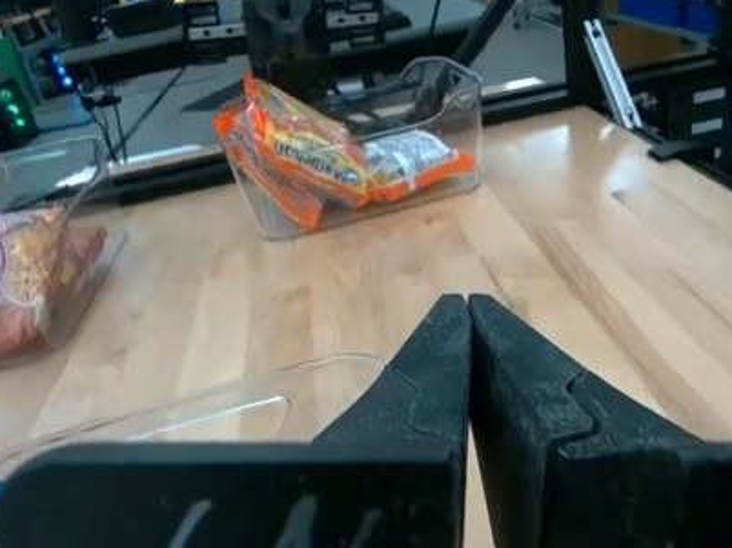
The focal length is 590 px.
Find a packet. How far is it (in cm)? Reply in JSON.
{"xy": [412, 159], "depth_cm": 58.6}
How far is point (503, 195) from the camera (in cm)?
57.6
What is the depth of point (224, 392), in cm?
38.5
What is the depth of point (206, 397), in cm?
38.3
